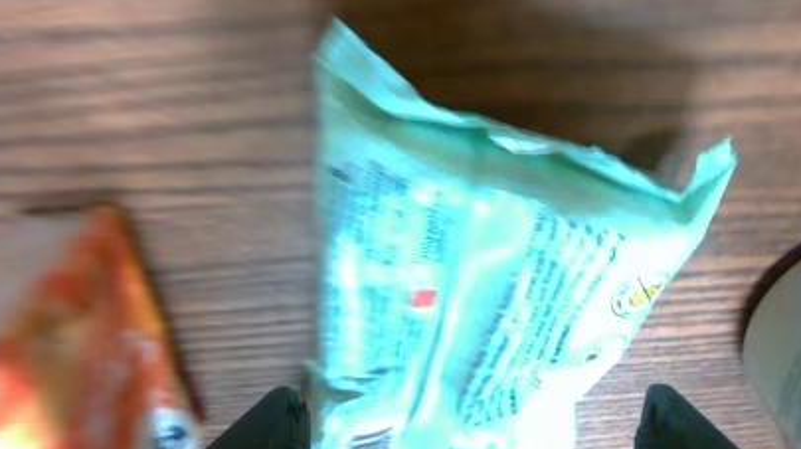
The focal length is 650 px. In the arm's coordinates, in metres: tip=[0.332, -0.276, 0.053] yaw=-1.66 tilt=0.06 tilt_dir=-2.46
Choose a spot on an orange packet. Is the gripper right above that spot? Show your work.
Orange packet: at (12, 410)
Going straight down, the gripper lands at: (449, 295)
Error right in the picture ~ -0.073 m
Error up in the picture ~ -0.007 m
Picture right, in the arm's axes = (cos(yaw), sin(yaw)) = (cos(-1.66), sin(-1.66)) = (-0.089, -0.996)
Picture up, in the arm's axes = (-sin(yaw), cos(yaw)) = (0.996, -0.089)
Move = error right * picture right + error up * picture up = -0.073 * (-0.089, -0.996) + (-0.007) * (0.996, -0.089) = (0.000, 0.073) m
Target = tip + move = (0.332, -0.276) + (0.000, 0.073) = (0.332, -0.203) m
Distance to move = sqrt(0.000**2 + 0.073**2) = 0.073 m
Lined up (within 0.02 m)? 0.073 >= 0.02, so no
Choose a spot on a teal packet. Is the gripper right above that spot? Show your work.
Teal packet: at (509, 246)
Going straight down, the gripper lands at: (449, 295)
Error right in the picture ~ 0.010 m
Error up in the picture ~ 0.012 m
Picture right, in the arm's axes = (cos(yaw), sin(yaw)) = (cos(-1.66), sin(-1.66)) = (-0.089, -0.996)
Picture up, in the arm's axes = (-sin(yaw), cos(yaw)) = (0.996, -0.089)
Move = error right * picture right + error up * picture up = 0.010 * (-0.089, -0.996) + 0.012 * (0.996, -0.089) = (0.011, -0.011) m
Target = tip + move = (0.332, -0.276) + (0.011, -0.011) = (0.343, -0.287) m
Distance to move = sqrt(0.011**2 + (-0.011)**2) = 0.016 m
Lined up (within 0.02 m)? 0.016 < 0.02, so yes
